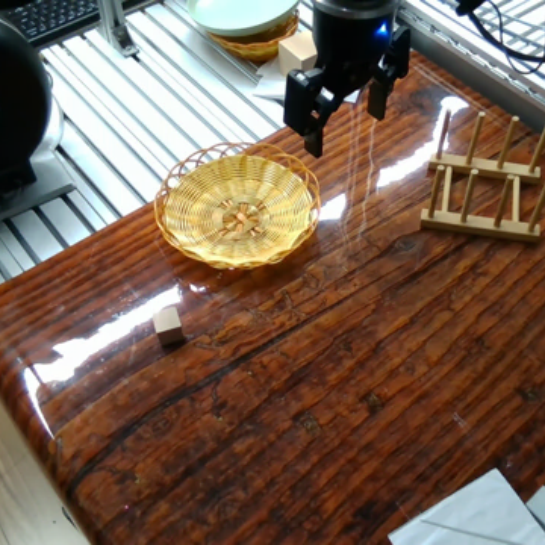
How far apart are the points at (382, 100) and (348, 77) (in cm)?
9.0
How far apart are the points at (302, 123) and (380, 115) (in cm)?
12.6
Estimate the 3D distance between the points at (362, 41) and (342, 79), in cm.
5.2
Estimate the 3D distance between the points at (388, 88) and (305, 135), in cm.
10.3
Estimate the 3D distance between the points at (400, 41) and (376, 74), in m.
0.042
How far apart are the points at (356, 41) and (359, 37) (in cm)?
0.5
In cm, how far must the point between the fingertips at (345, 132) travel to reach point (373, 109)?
4.4
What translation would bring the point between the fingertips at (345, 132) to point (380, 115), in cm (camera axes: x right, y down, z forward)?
3.8, -2.0, 1.1
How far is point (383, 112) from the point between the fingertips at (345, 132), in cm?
4.7
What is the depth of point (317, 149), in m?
0.711
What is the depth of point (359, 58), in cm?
62.8
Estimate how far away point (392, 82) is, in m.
0.723
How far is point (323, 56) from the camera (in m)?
0.640
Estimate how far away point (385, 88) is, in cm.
73.0
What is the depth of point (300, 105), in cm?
65.0
